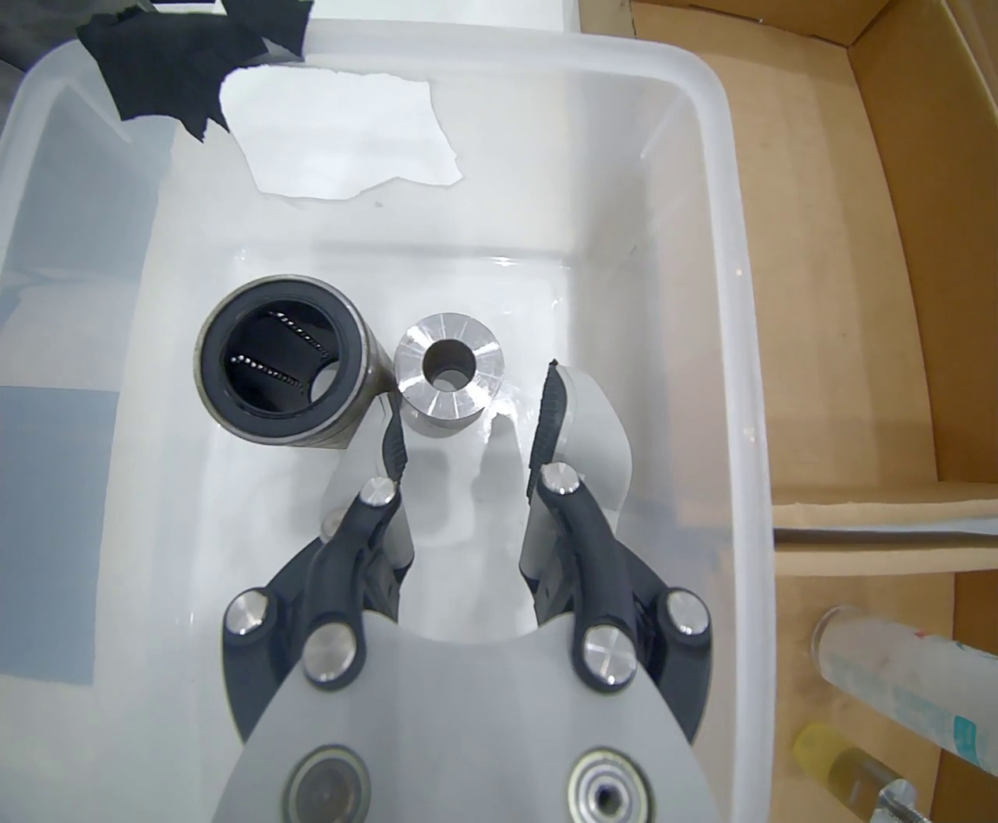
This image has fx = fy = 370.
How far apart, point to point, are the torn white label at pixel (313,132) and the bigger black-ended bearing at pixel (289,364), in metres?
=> approximately 0.081 m
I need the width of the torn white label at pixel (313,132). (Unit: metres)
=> approximately 0.072 m
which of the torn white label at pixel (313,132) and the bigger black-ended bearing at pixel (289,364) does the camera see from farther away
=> the bigger black-ended bearing
